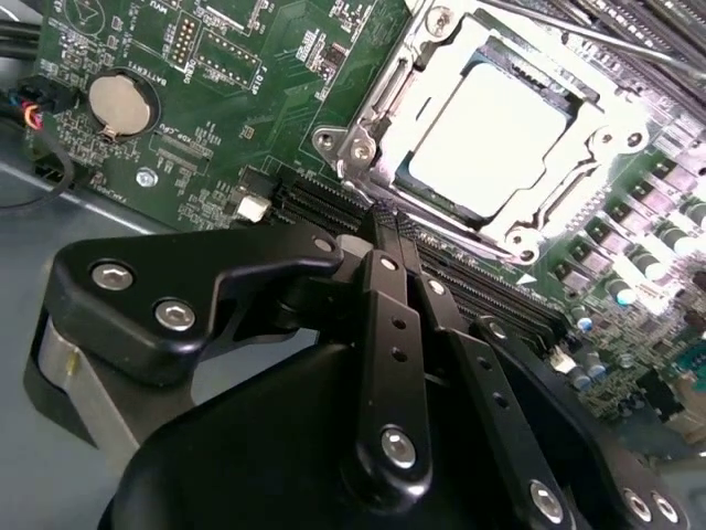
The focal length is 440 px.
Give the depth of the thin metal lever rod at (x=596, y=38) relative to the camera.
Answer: approx. 13.5 centimeters
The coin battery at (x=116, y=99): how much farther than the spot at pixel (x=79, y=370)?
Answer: approx. 7.4 centimeters
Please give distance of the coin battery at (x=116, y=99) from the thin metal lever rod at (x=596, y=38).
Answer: approx. 15.6 centimeters
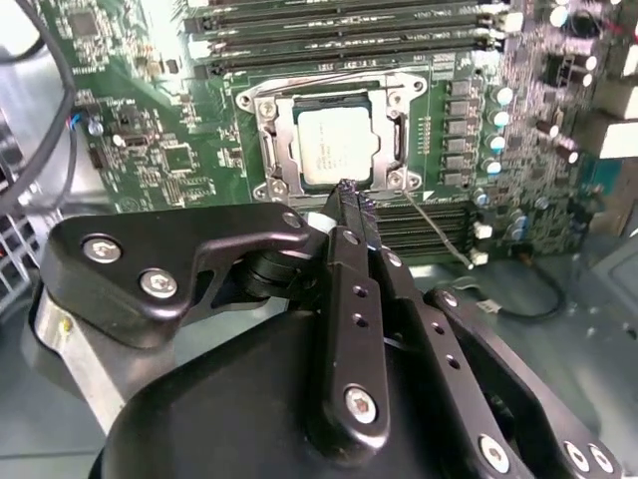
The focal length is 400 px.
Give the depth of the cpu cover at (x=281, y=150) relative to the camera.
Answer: approx. 22.3 centimeters
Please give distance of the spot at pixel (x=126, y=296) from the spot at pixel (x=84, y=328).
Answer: approx. 1.2 centimeters
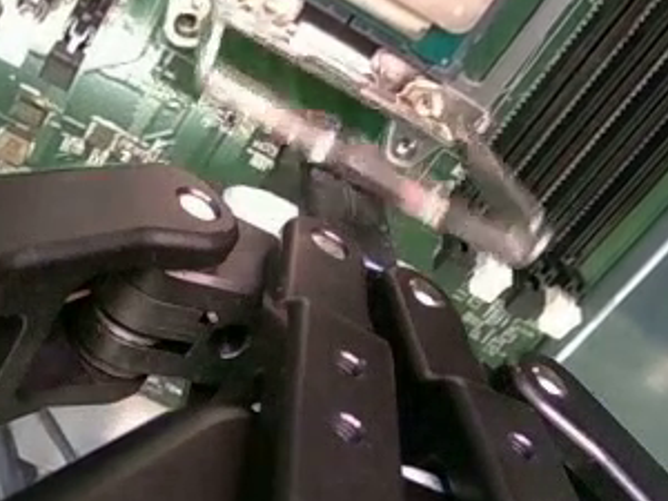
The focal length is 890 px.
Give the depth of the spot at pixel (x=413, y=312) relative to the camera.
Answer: approx. 12.3 centimeters
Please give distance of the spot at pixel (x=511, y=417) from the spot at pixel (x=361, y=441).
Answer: approx. 2.6 centimeters
